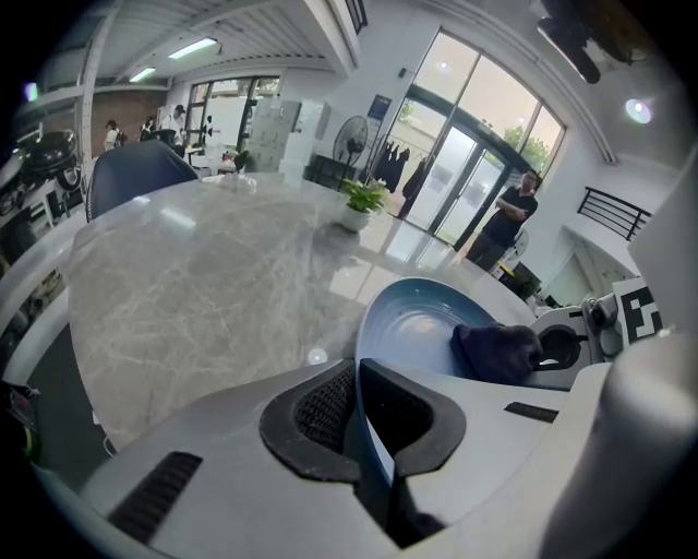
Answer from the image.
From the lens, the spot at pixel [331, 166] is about 2.71 meters away.
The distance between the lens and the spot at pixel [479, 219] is 3.17 meters.
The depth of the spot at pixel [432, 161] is 2.75 meters.
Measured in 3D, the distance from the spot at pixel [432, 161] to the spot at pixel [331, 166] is 2.05 meters.
